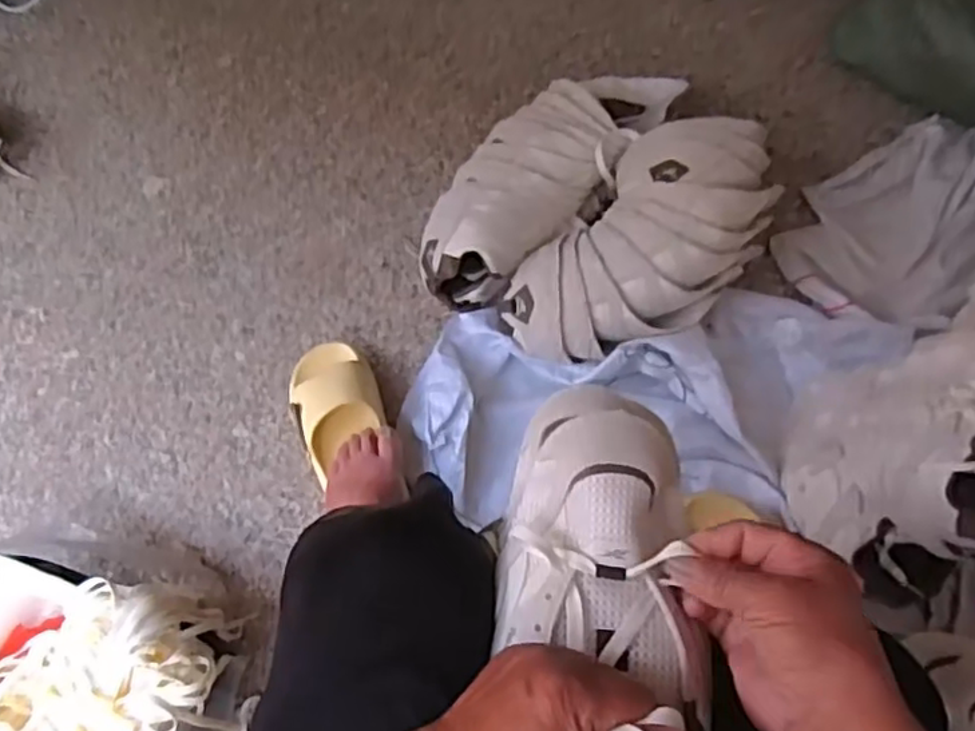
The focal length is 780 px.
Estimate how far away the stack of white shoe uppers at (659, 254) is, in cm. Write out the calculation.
Edges: (753, 121), (539, 358)
Physical span ≈ 36.9 cm
Span in the image = √((753 − 539)² + (358 − 121)²) = 319 px
Distance from the camera = focal length × physical span / span in the image = 780 × 36.9 / 319 = 90.2 cm
